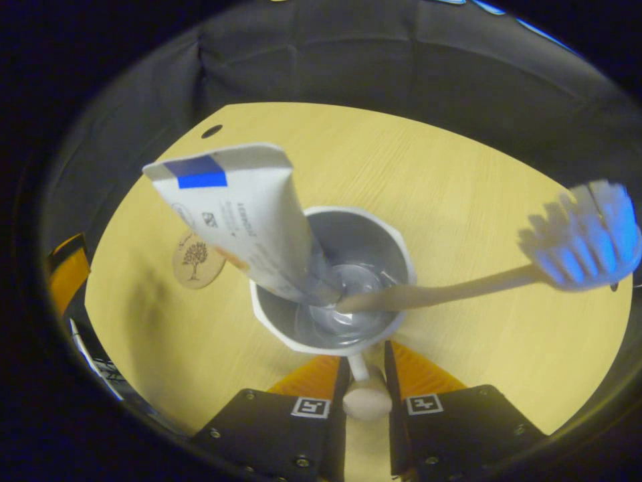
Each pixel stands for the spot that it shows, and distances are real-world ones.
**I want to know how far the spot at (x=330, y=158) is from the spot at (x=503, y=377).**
Approx. 37.0 cm

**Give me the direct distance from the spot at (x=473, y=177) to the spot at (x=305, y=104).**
Approx. 38.4 cm

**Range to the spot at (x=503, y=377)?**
Approx. 11.0 cm

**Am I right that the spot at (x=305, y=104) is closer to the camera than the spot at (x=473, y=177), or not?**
Nope

